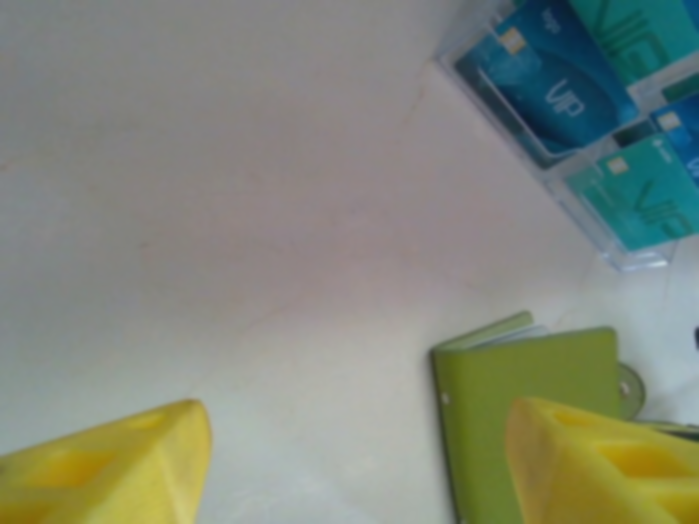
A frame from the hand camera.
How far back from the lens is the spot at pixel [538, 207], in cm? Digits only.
25.1
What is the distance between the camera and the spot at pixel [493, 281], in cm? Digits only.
22.6
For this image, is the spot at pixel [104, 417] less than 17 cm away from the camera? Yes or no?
yes
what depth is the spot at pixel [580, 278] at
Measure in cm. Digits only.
26.8
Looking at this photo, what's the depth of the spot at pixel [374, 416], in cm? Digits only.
18.1
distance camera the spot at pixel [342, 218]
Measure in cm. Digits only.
17.9
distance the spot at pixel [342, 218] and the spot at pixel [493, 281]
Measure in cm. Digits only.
9.5
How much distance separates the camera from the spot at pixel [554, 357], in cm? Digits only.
18.9
